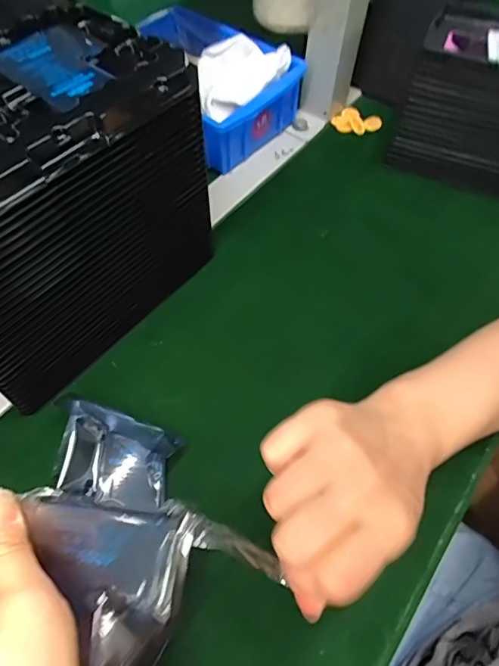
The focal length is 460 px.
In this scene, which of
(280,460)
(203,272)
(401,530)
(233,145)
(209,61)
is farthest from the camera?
(209,61)

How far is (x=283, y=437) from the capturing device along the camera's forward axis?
228mm

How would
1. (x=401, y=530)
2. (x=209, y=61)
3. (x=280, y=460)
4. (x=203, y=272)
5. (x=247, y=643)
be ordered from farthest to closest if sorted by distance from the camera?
(x=209, y=61), (x=203, y=272), (x=247, y=643), (x=280, y=460), (x=401, y=530)

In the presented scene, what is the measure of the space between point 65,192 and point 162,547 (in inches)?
7.95

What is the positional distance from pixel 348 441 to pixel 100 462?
0.611 ft

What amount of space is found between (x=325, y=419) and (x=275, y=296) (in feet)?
0.705

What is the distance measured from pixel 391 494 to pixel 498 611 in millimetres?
337

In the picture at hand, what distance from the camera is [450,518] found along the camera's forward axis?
1.015 ft

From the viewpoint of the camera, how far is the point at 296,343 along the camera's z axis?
424mm

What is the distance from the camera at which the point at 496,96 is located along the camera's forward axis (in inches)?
15.99

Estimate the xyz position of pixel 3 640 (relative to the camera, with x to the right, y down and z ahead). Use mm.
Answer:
(-92, 114, 171)

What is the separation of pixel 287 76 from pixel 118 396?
1.212 ft

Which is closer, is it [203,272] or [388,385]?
[388,385]

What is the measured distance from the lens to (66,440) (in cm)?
32.9

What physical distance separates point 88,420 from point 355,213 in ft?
1.065

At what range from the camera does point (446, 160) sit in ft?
1.509

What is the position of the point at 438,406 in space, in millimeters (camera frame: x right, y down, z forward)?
(115, 45, 280)

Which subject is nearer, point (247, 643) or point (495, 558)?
point (247, 643)

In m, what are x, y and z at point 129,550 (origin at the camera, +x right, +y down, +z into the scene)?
(-0.057, 0.103, 0.216)

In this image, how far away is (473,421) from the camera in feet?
0.922

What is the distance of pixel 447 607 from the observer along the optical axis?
455 mm

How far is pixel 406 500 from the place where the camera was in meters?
0.214

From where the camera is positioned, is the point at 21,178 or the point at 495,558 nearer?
the point at 21,178
